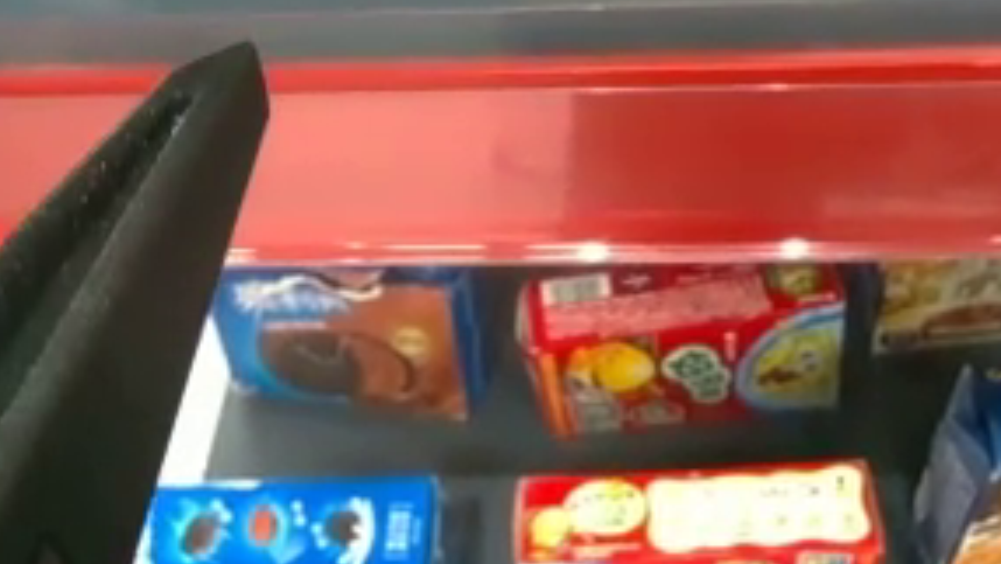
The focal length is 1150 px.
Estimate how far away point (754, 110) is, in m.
0.21
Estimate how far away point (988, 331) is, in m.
0.56
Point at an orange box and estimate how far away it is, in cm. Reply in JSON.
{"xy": [663, 551], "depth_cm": 45.7}
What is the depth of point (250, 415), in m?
0.58
